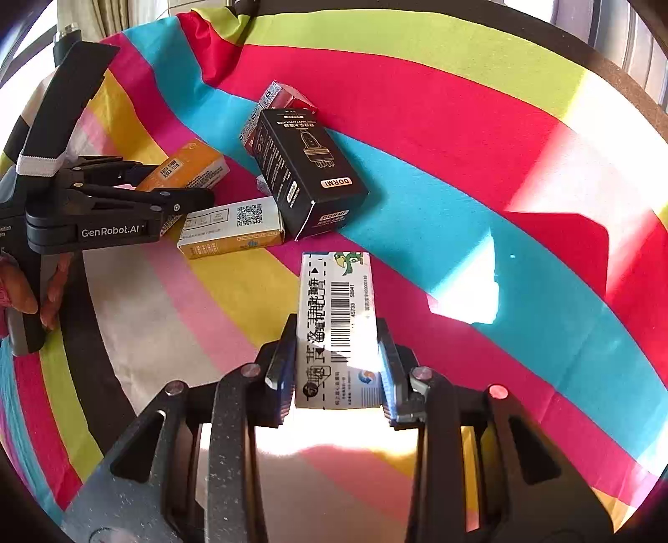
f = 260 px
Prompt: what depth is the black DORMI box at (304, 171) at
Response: 14.8 centimetres

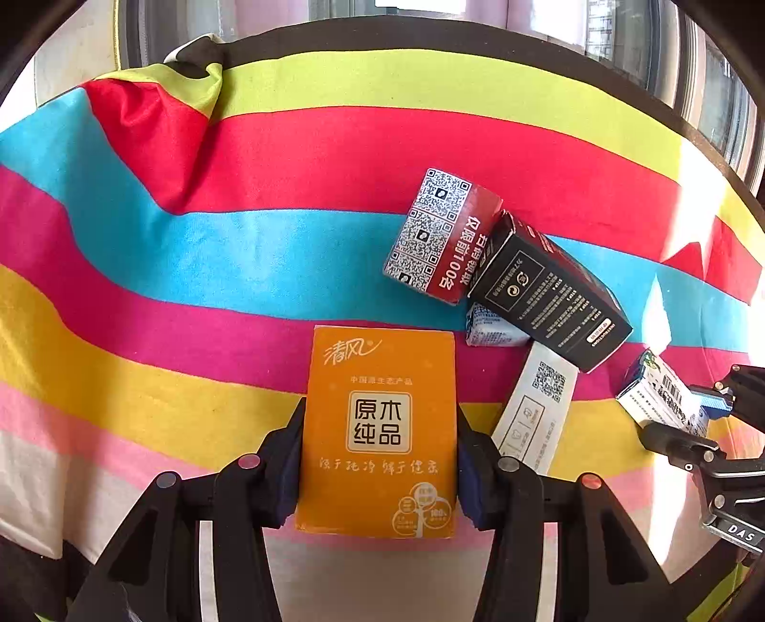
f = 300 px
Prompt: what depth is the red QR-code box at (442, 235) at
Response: 12.4 centimetres

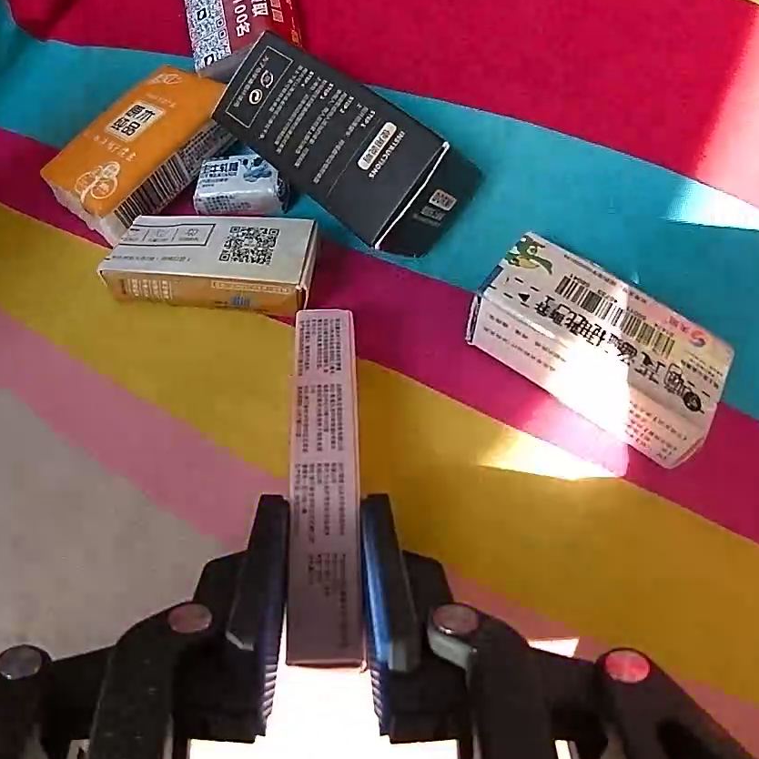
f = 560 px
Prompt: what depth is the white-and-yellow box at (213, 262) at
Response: 17.1 centimetres

